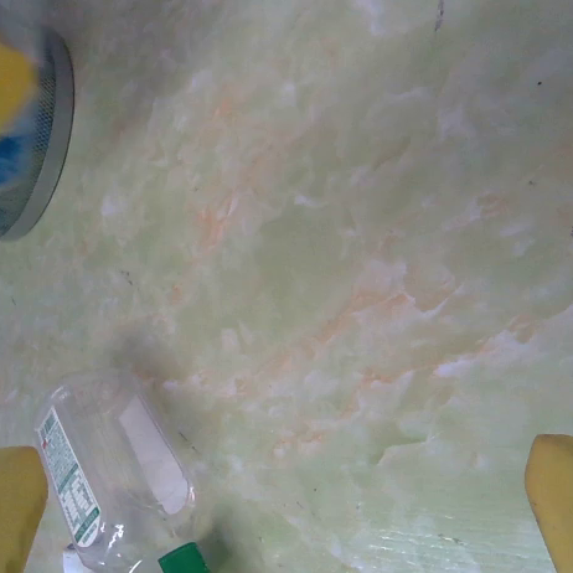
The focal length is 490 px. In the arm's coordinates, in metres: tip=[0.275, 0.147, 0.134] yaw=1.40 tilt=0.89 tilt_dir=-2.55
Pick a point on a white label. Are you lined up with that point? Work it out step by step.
White label: pixel (77, 499)
Going straight down, the gripper lands at: (489, 406)
Error right in the image ≈ -0.191 m
Error up in the image ≈ -0.052 m
Image right, in the arm's axes = (cos(yaw), sin(yaw)) = (cos(1.40), sin(1.40)) = (0.170, 0.985)
Image up, in the arm's axes = (-sin(yaw), cos(yaw)) = (-0.985, 0.170)
Move = error right · image right + error up · image up = -0.191 · (0.170, 0.985) + (-0.052) · (-0.985, 0.170) = (0.019, -0.197) m
Target = tip + move = (0.275, 0.147) + (0.019, -0.197) = (0.294, -0.050) m
Distance to move = √(0.019² + (-0.197)²) = 0.198 m
Lined up (within 0.02 m)? 0.198 ≥ 0.02, so no
